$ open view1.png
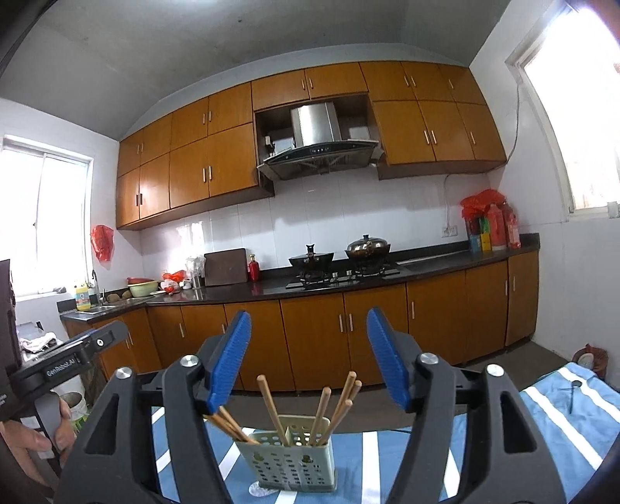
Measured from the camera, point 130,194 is 1.73 meters away.
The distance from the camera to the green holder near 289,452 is 0.22 meters.
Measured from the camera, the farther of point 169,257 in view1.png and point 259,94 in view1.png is point 169,257 in view1.png.
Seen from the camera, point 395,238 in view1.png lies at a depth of 1.81 meters.
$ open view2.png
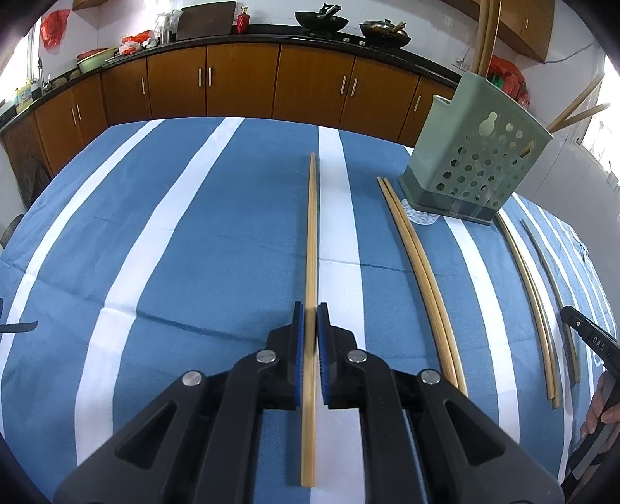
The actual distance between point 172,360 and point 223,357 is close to 0.03 meters.
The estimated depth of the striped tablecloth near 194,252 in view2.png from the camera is 0.14 meters.
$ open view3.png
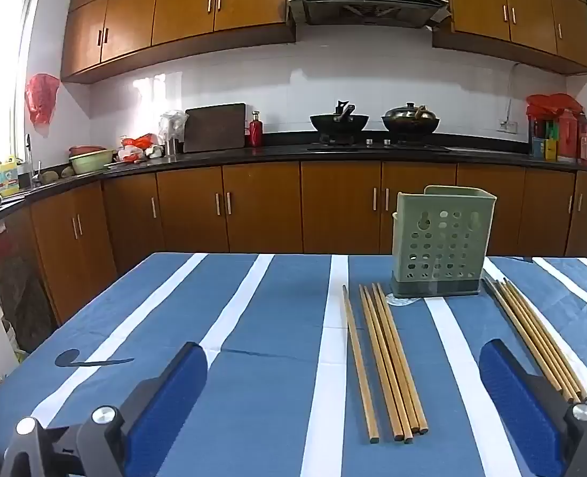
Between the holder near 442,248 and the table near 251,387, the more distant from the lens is the holder.
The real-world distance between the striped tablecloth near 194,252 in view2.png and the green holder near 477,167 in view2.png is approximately 0.24 meters.
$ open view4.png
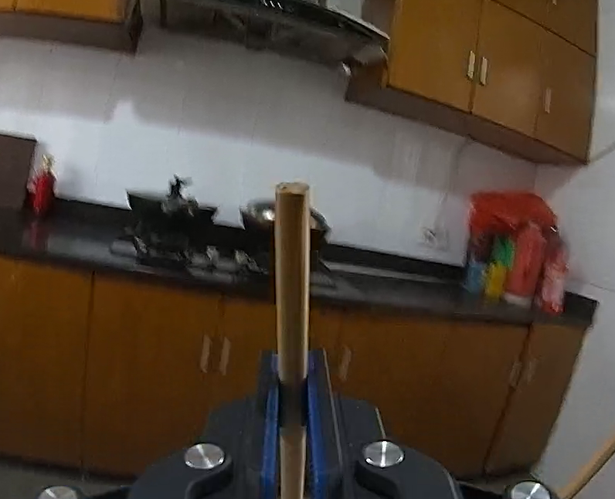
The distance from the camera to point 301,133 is 1.86 meters.
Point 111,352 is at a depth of 1.24 meters.
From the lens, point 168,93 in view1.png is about 1.60 meters away.
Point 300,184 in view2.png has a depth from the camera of 0.20 meters.
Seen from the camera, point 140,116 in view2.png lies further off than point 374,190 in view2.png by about 0.76 meters.
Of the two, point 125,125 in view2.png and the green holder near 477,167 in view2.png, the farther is point 125,125 in view2.png.
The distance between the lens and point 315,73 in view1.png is 1.49 meters.
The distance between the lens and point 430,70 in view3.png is 1.74 meters.
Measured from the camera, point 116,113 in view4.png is 1.64 meters away.
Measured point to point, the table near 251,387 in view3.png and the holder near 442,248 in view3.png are 0.28 meters apart.
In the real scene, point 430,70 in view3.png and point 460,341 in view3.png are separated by 1.97 meters, point to point.
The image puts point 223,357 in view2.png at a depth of 0.10 meters.
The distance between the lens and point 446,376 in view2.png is 0.11 meters.
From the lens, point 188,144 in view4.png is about 1.74 meters away.
